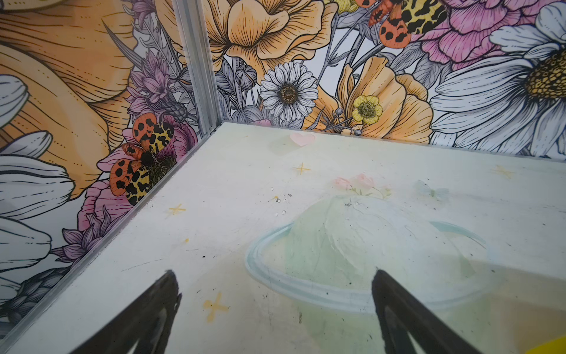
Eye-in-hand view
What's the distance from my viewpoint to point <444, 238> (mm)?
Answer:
240 millimetres.
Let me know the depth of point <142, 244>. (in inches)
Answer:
9.5 inches.
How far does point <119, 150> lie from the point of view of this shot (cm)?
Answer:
30.5 centimetres.
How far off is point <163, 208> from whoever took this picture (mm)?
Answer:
284 millimetres.
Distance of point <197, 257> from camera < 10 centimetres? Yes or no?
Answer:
No.
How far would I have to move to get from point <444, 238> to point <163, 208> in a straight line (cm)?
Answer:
36.9 centimetres.
